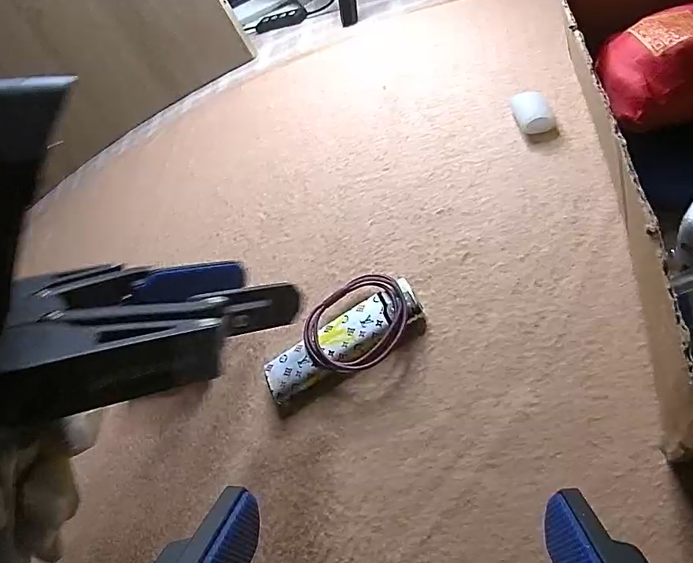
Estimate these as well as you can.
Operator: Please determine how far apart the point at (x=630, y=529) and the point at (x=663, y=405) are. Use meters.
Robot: 0.048
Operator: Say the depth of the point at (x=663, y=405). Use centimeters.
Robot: 14.8
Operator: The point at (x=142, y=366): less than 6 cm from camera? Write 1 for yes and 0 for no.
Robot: 0
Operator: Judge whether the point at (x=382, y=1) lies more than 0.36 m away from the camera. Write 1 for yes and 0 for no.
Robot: 1
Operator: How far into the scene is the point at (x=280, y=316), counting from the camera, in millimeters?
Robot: 212
